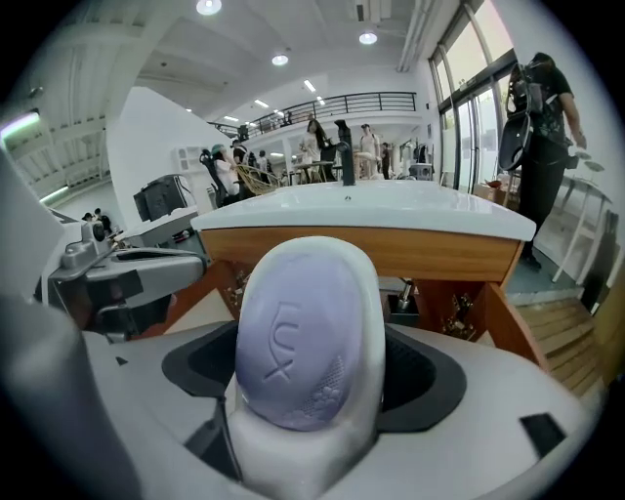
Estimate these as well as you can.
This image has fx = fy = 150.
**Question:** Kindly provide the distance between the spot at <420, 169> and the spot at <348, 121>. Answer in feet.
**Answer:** 10.1 feet

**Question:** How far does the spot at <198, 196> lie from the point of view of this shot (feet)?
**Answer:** 9.1 feet

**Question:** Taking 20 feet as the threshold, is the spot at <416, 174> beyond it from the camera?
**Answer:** no

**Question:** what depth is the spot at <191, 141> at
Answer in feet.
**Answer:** 8.5 feet

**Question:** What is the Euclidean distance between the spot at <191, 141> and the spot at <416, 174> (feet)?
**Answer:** 19.3 feet

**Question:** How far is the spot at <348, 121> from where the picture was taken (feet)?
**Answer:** 13.6 feet

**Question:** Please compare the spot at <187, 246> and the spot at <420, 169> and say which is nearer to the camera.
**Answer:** the spot at <187, 246>

